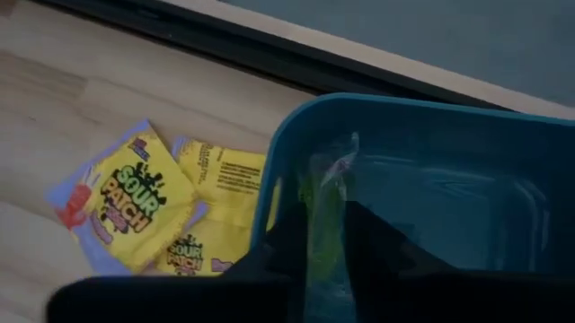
Q: Please identify which of the surface at <57, 220> and the surface at <434, 116> is nearest the camera.
A: the surface at <434, 116>
Q: Please identify which of the surface at <33, 178> and the surface at <322, 195> is nearest the camera.
A: the surface at <322, 195>
Q: Please identify which of the surface at <544, 152> and the surface at <106, 288> is nearest the camera.
A: the surface at <106, 288>
Q: what is distance of the surface at <81, 82> to the camera
Round it.
A: 19 centimeters
Q: Between the surface at <544, 152> and the surface at <33, 178>, how far is it? Round it.
A: 29 centimeters
Q: Please determine how far apart the surface at <81, 82> and the surface at <434, 116> are. Round it.
A: 22 centimeters
